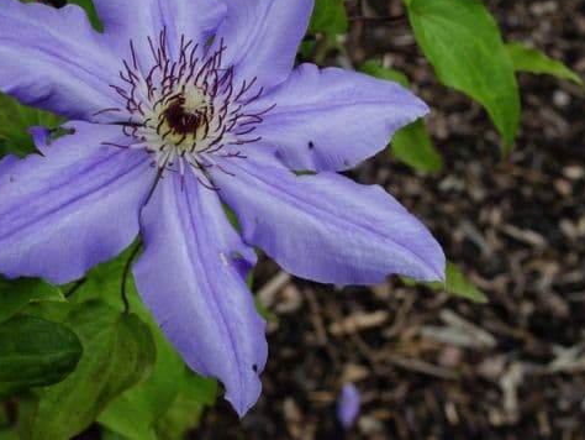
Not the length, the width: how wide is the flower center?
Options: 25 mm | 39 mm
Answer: 39 mm
